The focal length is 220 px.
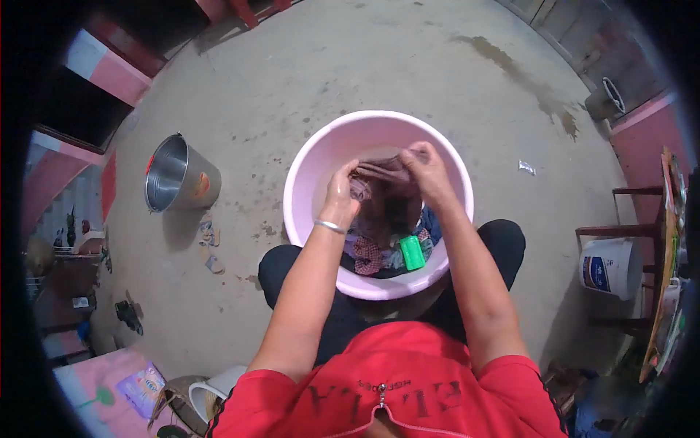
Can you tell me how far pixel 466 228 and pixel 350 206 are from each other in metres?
0.202

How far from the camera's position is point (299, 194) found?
0.663 meters

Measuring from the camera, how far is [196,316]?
27.05 inches

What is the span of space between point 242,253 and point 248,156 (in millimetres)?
425

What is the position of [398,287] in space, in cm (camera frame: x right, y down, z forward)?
(10.0, 17.4, 60.4)

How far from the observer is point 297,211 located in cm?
66.6

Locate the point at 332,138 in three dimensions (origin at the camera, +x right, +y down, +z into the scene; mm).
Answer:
(-93, -270, 660)

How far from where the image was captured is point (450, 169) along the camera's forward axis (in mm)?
618

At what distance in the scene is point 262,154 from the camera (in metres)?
0.870

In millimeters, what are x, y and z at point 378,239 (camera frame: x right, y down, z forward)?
(50, 44, 680)

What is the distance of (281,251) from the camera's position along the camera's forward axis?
0.412 metres

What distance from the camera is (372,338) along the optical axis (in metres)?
0.401

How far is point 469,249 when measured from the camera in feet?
1.055

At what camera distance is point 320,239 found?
14.44 inches
